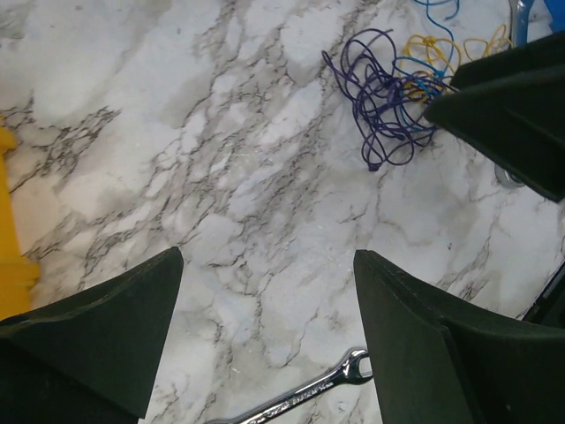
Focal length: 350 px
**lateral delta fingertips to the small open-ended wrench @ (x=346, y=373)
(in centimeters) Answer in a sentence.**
Relative to the jaws, the side-to-side position of the small open-ended wrench @ (x=346, y=373) is 5.6 centimeters right.

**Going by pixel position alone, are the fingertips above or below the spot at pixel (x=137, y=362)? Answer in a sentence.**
The fingertips appear above the spot at pixel (x=137, y=362) in the shot.

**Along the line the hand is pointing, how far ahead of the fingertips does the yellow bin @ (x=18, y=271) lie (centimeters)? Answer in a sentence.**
In the pointing direction, the distance still to close between the jaws and the yellow bin @ (x=18, y=271) is 2.6 centimeters.

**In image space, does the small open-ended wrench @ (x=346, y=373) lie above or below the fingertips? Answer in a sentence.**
In the shot, the small open-ended wrench @ (x=346, y=373) is below the fingertips.

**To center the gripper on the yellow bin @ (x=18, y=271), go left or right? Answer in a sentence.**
To center on the yellow bin @ (x=18, y=271), the arm must translate left.

